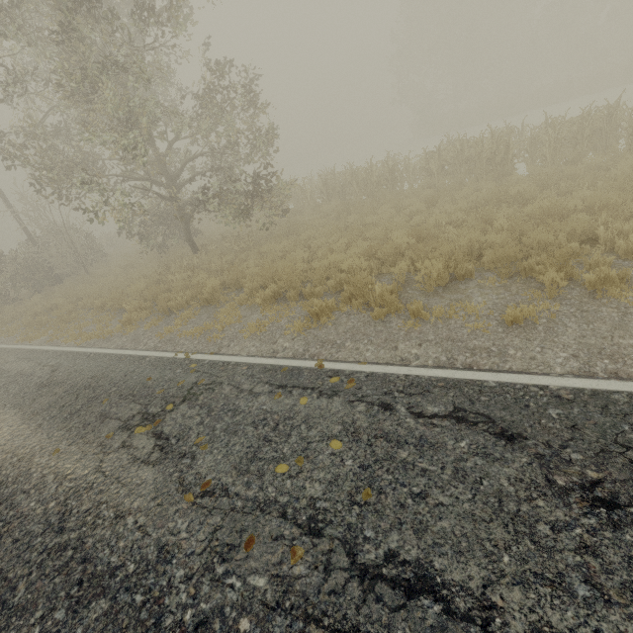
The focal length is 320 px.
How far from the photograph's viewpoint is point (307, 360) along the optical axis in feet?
17.8

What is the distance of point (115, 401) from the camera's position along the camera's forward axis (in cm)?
595

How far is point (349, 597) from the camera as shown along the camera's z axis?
2404 millimetres

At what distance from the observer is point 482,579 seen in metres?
2.28

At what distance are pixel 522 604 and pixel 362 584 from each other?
3.56 feet

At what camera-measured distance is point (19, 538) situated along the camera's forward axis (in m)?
3.79

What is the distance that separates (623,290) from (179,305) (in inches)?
409

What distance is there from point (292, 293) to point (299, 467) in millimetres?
4950

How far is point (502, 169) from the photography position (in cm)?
1170

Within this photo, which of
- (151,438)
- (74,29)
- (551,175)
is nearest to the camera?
(151,438)

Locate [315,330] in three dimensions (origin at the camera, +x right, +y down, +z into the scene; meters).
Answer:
(-0.03, 0.29, 6.47)

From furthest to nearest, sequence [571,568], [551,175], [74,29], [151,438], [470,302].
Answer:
[551,175] → [74,29] → [470,302] → [151,438] → [571,568]

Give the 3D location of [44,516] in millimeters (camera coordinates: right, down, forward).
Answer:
(-3422, 2515, 3975)

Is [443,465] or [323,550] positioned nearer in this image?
[323,550]

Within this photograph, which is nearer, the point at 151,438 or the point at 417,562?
the point at 417,562

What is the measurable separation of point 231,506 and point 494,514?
250 cm

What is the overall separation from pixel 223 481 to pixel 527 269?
6.09 m

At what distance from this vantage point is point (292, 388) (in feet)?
15.8

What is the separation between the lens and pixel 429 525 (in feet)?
8.76

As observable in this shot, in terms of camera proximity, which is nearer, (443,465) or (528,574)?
(528,574)

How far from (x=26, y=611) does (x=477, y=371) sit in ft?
17.7

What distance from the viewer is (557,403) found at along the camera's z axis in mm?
3363
